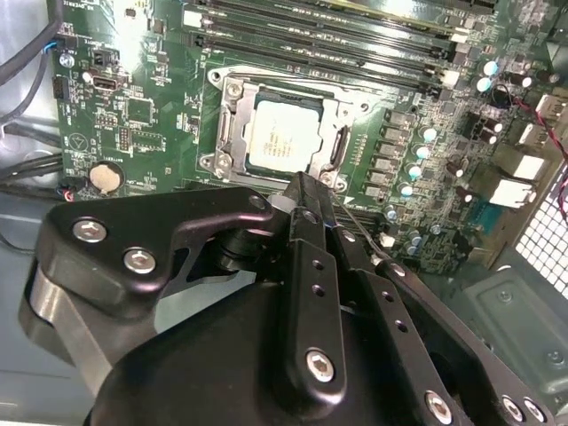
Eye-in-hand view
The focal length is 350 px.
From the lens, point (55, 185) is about 27 centimetres away.
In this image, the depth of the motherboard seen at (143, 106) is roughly 22 centimetres.
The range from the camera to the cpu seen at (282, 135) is 23 centimetres.
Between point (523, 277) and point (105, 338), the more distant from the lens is point (523, 277).
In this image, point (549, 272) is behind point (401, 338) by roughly 13 centimetres.
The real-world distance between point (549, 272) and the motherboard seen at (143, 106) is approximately 27 centimetres.
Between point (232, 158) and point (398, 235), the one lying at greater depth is point (398, 235).
